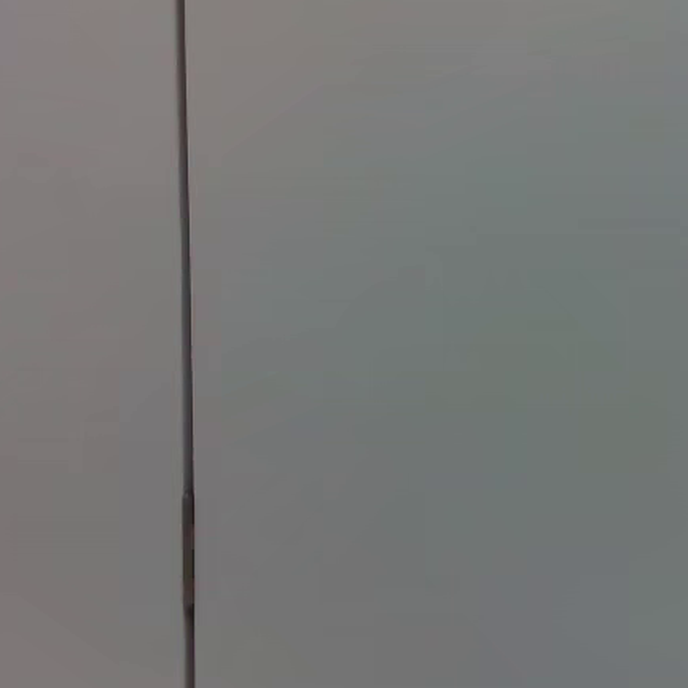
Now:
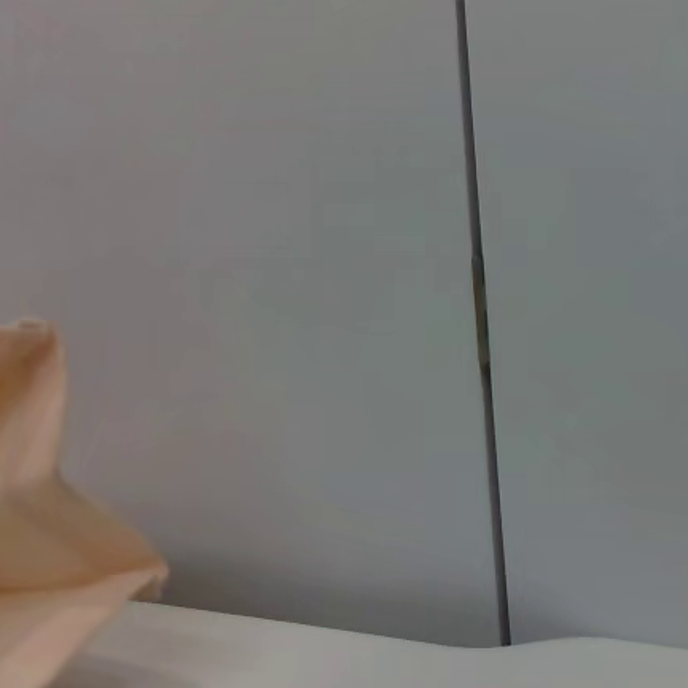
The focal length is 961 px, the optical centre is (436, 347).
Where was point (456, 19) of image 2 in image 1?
[177, 266]
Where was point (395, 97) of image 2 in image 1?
[110, 331]
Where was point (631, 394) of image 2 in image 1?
[325, 635]
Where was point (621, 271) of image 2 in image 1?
[322, 513]
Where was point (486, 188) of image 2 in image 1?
[196, 425]
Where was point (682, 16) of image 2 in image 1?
[383, 289]
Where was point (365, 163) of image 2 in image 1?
[72, 390]
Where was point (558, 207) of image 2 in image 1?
[265, 448]
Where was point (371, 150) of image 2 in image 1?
[80, 378]
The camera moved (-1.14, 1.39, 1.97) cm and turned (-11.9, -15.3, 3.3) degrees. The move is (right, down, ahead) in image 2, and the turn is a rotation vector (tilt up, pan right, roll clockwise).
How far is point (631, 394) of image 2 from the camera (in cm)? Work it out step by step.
Same point in image 1: (325, 635)
Lens distortion: small
Corrected for the turn = (325, 635) rotated by (11.9, 15.3, -3.3) degrees = (594, 426)
Disparity in x = 594 - 631 = -37 px
Pixels from centre = 594 - 436 = 158 px
Depth = (focal length * move right - pixels from centre * move ahead) / disparity = (961 * (-1.14) - 158 * 1.97) / (-37) = (-1095.54 - 311.26) / (-37) = -1406.8 / (-37) = 38.0 cm
